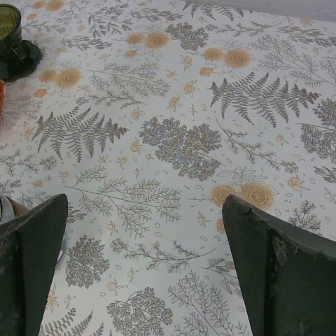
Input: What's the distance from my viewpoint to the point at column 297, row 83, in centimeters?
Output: 42.7 cm
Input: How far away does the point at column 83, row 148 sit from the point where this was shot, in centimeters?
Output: 40.8 cm
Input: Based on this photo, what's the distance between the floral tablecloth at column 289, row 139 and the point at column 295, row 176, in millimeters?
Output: 54 mm
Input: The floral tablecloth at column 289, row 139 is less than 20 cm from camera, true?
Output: no
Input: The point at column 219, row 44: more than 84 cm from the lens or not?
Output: no
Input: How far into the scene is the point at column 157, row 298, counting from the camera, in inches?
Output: 12.4 in
